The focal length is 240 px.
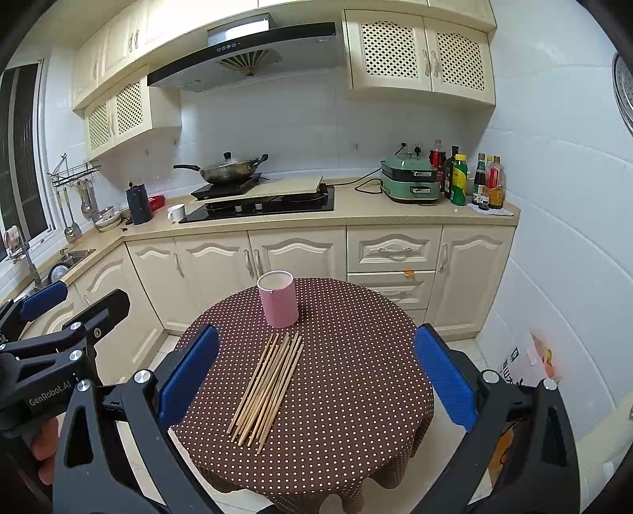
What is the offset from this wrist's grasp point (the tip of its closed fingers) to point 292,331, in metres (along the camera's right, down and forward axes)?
(-0.054, 0.130, 0.402)

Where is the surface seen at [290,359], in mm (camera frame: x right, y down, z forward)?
(-50, 203, 454)

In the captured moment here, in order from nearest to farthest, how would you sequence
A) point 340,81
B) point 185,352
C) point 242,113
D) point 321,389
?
1. point 185,352
2. point 321,389
3. point 340,81
4. point 242,113

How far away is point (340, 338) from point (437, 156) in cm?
110.0

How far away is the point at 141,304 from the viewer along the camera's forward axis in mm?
1177

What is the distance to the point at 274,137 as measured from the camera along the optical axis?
4.241ft

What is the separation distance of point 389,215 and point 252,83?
1.109 meters

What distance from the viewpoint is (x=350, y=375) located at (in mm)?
414

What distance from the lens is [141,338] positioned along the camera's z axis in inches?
44.94

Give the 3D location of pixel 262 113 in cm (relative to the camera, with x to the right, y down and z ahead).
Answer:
(-31.2, -84.5, 122.3)

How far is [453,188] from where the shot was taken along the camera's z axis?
3.169 feet

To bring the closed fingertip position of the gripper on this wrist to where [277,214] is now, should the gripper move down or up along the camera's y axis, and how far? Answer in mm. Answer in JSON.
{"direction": "up", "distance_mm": 212}

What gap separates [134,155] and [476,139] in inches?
92.45

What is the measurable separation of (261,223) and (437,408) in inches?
45.63

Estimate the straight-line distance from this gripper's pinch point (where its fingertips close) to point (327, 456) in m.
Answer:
0.299

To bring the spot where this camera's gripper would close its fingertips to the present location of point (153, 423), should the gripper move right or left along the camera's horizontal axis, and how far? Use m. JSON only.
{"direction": "left", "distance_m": 0.051}

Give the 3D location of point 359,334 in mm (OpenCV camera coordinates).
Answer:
(94, 166, 506)

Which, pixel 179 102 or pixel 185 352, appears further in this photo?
pixel 179 102

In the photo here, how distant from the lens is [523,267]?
790mm

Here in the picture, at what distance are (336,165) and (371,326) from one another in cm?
108.1

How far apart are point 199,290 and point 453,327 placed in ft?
4.552

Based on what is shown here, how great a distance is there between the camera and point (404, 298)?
107.9 cm

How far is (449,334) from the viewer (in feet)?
3.896

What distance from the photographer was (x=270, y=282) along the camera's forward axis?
55.2 cm

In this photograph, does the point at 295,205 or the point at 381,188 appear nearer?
the point at 295,205

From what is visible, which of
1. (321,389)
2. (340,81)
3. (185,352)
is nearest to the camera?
(185,352)

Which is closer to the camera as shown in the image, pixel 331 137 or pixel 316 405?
pixel 316 405
